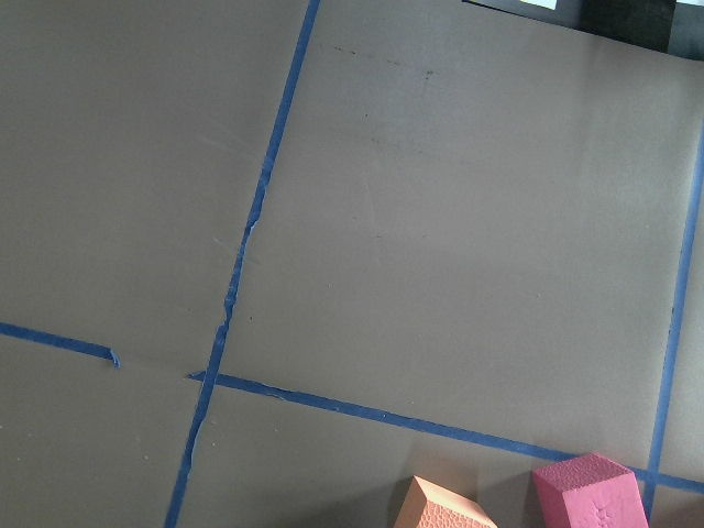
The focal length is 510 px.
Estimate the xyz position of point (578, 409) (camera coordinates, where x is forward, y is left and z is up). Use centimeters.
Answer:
(45.4, -20.0, -13.2)

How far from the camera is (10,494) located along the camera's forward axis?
0.42 metres

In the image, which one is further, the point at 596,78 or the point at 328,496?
the point at 596,78

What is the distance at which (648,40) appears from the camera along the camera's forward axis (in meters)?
0.50

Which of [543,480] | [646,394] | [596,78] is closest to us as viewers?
[543,480]

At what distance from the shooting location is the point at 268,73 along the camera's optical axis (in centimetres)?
47.7

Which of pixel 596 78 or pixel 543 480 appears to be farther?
pixel 596 78

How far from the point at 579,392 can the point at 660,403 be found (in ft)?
0.25

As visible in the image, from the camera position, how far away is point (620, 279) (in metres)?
0.47

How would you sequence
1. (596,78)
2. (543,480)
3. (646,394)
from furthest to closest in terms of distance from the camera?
(596,78), (646,394), (543,480)

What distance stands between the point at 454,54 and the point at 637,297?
0.29 meters

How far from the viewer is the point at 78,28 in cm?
47.3

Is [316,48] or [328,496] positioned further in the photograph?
[316,48]

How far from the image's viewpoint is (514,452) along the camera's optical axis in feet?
1.46

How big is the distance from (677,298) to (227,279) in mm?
413

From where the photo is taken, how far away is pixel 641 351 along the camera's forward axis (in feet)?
1.52

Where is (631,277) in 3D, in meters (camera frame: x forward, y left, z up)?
(0.471, -0.258, -0.014)

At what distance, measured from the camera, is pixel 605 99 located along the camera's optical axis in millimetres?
491

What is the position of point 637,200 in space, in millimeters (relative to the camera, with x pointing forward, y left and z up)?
(480, -268, 58)

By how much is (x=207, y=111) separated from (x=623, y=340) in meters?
0.43

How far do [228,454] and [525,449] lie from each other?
0.846ft

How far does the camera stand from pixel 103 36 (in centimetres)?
47.3

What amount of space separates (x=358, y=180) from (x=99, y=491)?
34.7 cm
